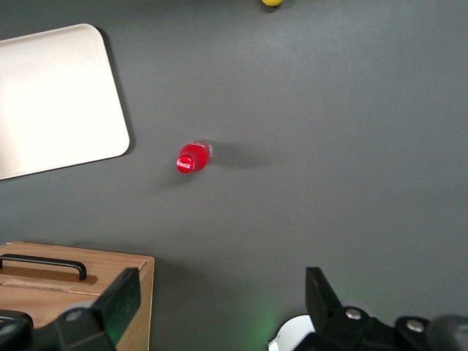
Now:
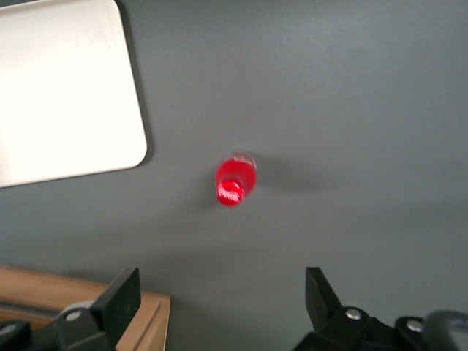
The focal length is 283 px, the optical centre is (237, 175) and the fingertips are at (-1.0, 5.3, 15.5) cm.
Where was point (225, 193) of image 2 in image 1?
[181, 164]
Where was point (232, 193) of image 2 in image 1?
[186, 164]
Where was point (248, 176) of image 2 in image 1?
[201, 155]
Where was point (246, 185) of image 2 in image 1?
[197, 160]
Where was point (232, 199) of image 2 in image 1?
[186, 170]
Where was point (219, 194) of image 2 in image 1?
[177, 165]
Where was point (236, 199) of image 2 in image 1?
[188, 168]
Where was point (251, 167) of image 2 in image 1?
[205, 149]
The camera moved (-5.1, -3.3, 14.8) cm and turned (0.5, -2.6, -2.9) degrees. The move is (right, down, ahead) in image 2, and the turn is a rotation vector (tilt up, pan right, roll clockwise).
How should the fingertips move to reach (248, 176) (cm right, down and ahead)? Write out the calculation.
Same point in image 1: (201, 155)
Lens distortion: small
Without the rotation = (201, 155) rotated by (-0.5, 2.6, 2.9) degrees = (215, 156)
Disparity in x = 215 - 248 = -33 px
Pixels from centre = 215 - 237 = -22 px
Depth = (focal length · move right - pixels from centre · move ahead) / disparity = (283 · (-5.1) - (-22) · 14.8) / (-33) = (-1443.3 - (-325.6)) / (-33) = -1117.7 / (-33) = 33.9 cm
Right of the camera = (x - centre x) · depth / focal length = (248 - 237) · 33.9 / 283 = 1.3 cm
Down from the camera = (y - centre y) · depth / focal length = (176 - 175) · 33.9 / 283 = 0.1 cm
Offset = (right, down, depth) - fingertips = (1.3, 0.1, 33.9) - (-1.0, 5.3, 15.5) = (2.3, -5.2, 18.4) cm
Is that point where the fingertips would close? no
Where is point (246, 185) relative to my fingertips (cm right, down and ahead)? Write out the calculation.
Same point in image 1: (197, 160)
Lens distortion: small
Without the rotation = (197, 160) rotated by (-0.5, 2.6, 2.9) degrees = (211, 161)
Disparity in x = 211 - 246 = -35 px
Pixels from centre = 211 - 237 = -26 px
Depth = (focal length · move right - pixels from centre · move ahead) / disparity = (283 · (-5.1) - (-26) · 14.8) / (-35) = (-1443.3 - (-384.8)) / (-35) = -1058.5 / (-35) = 30.2 cm
Right of the camera = (x - centre x) · depth / focal length = (246 - 237) · 30.2 / 283 = 1.0 cm
Down from the camera = (y - centre y) · depth / focal length = (185 - 175) · 30.2 / 283 = 1.1 cm
Offset = (right, down, depth) - fingertips = (1.0, 1.1, 30.2) - (-1.0, 5.3, 15.5) = (2.0, -4.2, 14.7) cm
Is that point where the fingertips would close? no
